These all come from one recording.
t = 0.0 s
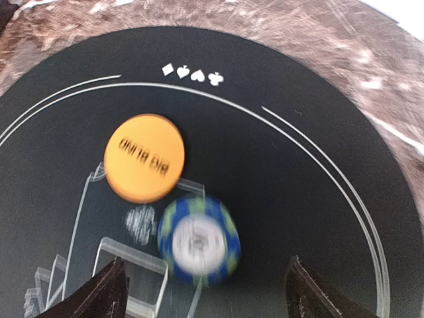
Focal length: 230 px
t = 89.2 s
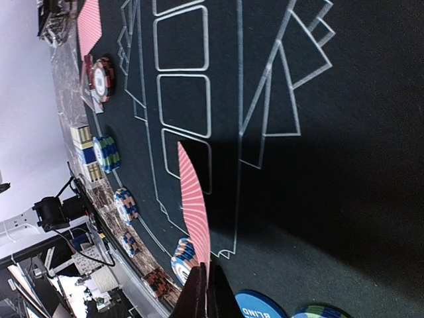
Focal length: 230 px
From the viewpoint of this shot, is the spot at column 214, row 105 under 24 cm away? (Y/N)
Y
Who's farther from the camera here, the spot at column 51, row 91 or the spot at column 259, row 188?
spot at column 51, row 91
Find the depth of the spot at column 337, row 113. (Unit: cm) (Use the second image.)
6.7
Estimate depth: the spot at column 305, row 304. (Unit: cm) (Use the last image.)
10.1
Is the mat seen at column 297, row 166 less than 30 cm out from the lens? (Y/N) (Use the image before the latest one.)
Y
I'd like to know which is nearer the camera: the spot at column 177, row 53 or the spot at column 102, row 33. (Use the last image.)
spot at column 177, row 53
